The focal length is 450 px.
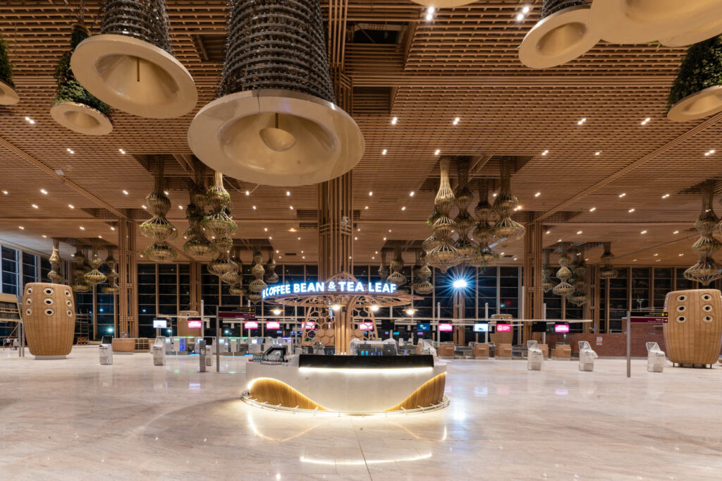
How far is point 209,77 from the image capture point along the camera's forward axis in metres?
9.09

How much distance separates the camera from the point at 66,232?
25.0 meters

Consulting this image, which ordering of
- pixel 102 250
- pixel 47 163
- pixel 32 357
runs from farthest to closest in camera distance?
pixel 102 250 > pixel 32 357 > pixel 47 163

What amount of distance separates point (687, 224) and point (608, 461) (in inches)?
888

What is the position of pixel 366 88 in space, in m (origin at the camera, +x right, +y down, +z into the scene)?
(0.12, -3.57, 10.63)

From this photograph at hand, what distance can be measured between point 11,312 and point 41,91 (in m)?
24.4

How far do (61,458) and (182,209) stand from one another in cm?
1658

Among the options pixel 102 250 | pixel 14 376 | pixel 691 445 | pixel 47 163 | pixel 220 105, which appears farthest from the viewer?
pixel 102 250

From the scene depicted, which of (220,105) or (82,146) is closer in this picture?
(220,105)

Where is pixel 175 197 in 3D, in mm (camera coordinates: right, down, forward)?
(-7473, -1751, 18281)

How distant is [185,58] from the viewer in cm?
850

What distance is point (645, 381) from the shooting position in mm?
11555

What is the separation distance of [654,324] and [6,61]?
24.3 meters

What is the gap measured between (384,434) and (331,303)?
4004 millimetres

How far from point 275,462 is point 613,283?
123ft

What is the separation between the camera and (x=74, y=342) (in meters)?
31.5

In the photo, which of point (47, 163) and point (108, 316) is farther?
point (108, 316)

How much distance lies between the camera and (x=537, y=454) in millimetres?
4934

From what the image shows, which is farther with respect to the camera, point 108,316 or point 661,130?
point 108,316

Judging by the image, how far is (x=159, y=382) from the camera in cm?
1064

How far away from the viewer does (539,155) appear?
13.6 m

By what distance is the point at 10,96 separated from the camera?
492cm

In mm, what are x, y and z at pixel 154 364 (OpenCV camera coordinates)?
(-6988, 4203, 15289)
